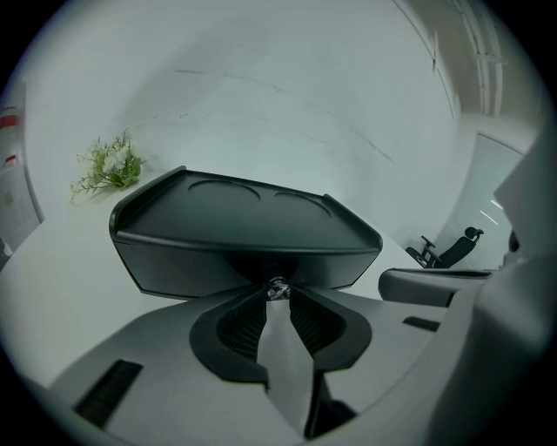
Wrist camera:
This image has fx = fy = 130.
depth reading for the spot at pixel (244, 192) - 14cm
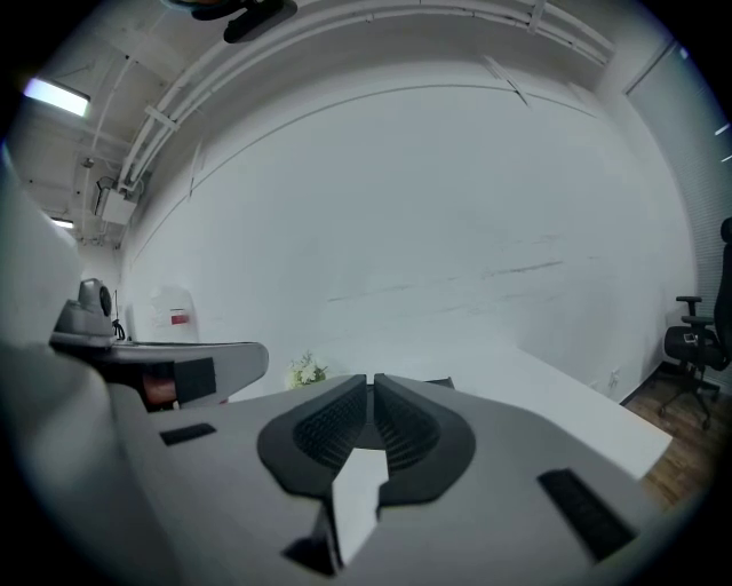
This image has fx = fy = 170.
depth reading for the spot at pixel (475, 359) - 54cm
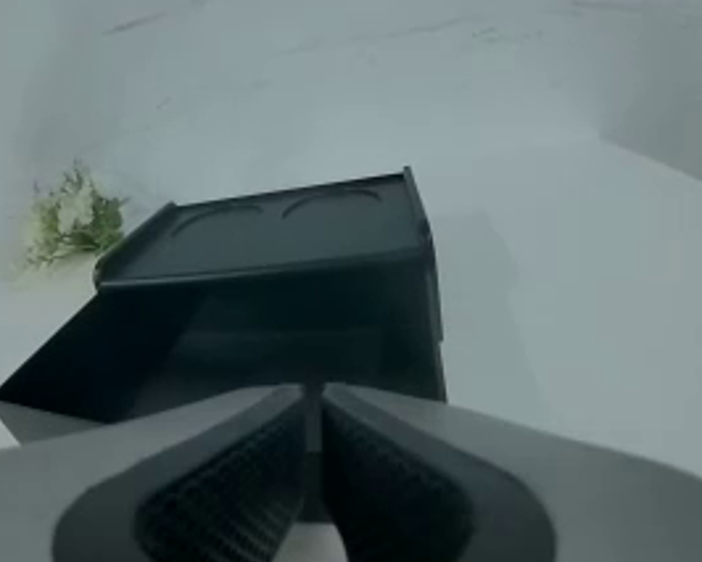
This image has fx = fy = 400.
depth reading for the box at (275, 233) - 28cm
